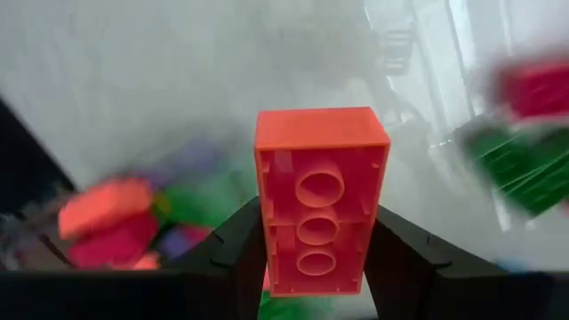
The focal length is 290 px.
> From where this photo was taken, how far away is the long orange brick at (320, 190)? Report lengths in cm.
7.7 centimeters.
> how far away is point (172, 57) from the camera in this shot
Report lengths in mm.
222 millimeters.
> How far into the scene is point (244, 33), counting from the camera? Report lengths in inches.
8.1 inches.
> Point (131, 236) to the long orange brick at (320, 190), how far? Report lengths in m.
0.189 meters.
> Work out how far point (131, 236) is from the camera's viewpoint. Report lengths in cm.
21.3 centimeters.
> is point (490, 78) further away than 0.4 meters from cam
No.
